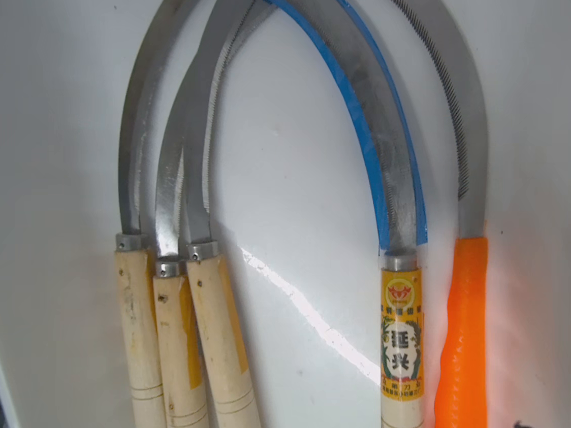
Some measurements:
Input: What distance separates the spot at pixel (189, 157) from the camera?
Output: Approximately 0.185 m.
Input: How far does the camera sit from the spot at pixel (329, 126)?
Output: The spot at pixel (329, 126) sits about 0.172 m away.
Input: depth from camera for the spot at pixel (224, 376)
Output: Around 0.185 m.
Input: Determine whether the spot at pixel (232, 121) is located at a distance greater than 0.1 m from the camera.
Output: yes
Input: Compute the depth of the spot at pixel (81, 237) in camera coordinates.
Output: 0.190 m, roughly.
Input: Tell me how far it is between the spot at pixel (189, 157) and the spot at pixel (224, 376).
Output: Looks like 0.113 m.
